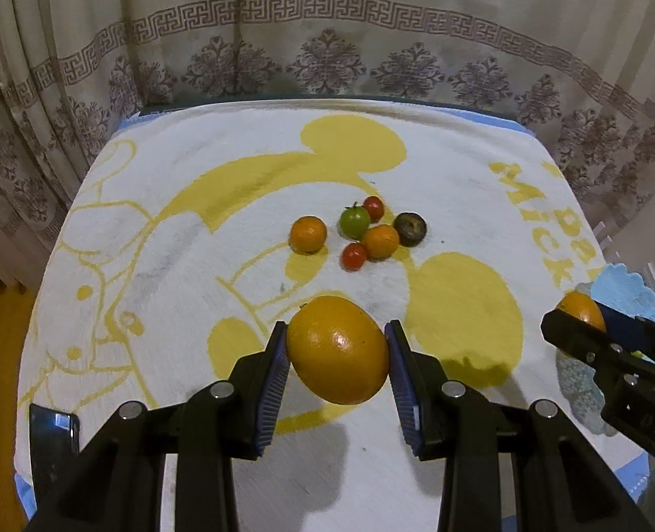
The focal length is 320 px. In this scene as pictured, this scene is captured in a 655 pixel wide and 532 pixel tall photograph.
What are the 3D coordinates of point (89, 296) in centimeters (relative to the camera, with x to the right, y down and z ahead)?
(-27.1, 3.9, 28.3)

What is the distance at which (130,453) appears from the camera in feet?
0.164

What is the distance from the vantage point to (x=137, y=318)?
11.06 inches

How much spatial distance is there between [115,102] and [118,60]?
0.274ft

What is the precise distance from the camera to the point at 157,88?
17.94 inches

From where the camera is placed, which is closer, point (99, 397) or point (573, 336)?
point (573, 336)

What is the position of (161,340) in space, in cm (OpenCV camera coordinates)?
(-16.3, 7.5, 27.4)

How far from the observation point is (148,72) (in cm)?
41.9

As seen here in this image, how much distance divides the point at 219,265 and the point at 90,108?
378mm

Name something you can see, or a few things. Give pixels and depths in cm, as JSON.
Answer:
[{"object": "large yellow-orange citrus fruit", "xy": [337, 349], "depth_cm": 10.2}]

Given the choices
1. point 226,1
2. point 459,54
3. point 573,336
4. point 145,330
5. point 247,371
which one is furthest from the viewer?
point 459,54

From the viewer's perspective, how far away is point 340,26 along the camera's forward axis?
40.5cm

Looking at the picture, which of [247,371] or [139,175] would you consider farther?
[139,175]

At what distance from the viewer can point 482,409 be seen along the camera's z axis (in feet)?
0.209

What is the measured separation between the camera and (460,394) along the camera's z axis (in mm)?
70

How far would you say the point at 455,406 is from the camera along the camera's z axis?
6.7 centimetres

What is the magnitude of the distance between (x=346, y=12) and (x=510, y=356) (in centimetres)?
53.7

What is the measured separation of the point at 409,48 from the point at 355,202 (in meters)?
0.315
